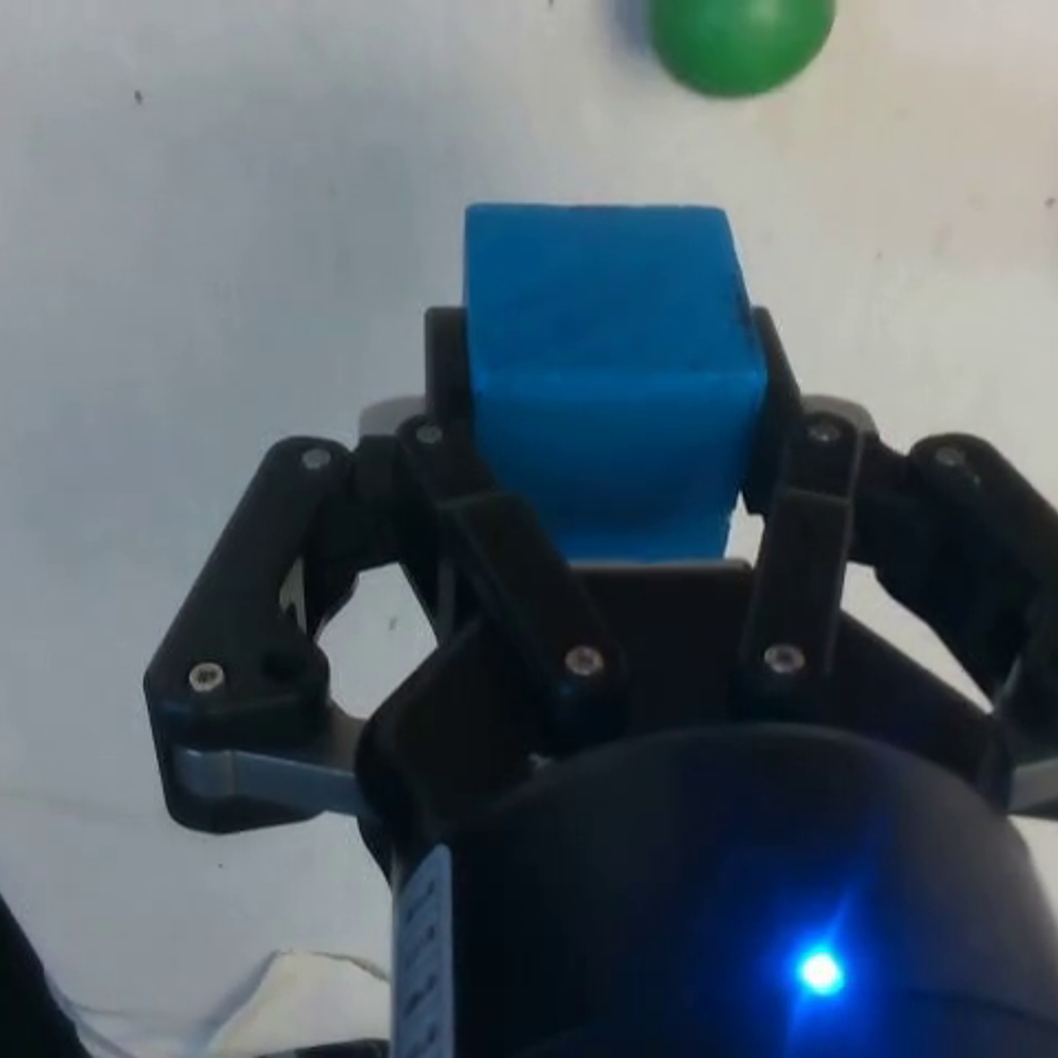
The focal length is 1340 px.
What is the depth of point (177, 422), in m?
0.453
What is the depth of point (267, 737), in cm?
15.2
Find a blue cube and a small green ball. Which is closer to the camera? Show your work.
Blue cube: pixel (618, 369), depth ≈ 19.0 cm
Small green ball: pixel (726, 45), depth ≈ 30.9 cm
Comparison: 19.0 < 30.9
Closer: blue cube
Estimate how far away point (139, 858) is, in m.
0.665
